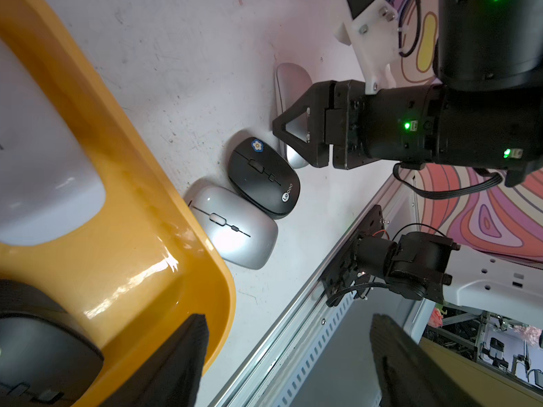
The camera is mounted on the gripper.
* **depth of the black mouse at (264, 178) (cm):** 23.0
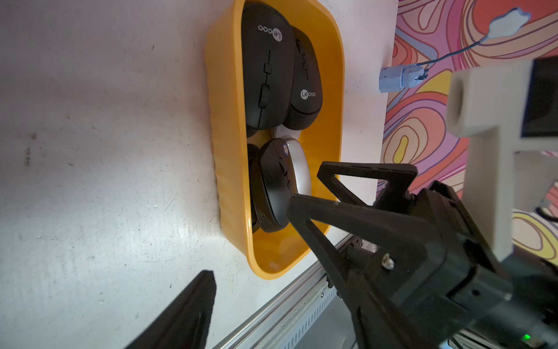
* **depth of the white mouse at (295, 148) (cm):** 23.6
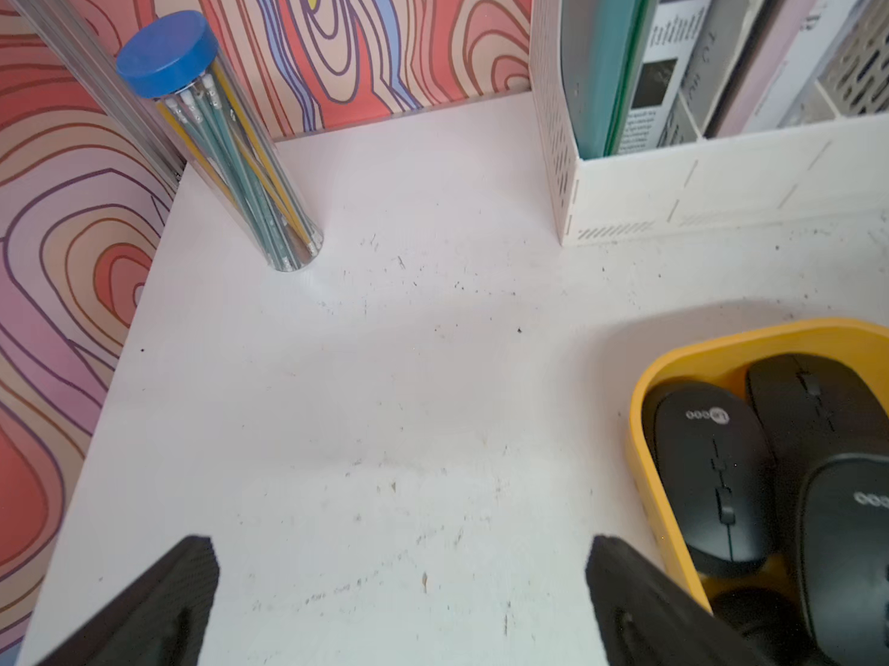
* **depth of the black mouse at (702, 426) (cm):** 23.0
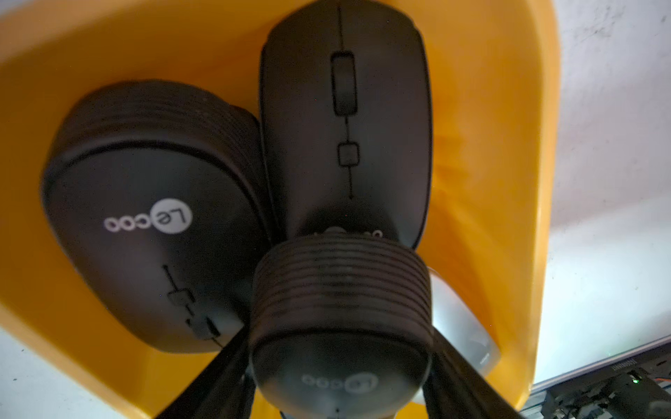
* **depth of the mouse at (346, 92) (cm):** 7.4
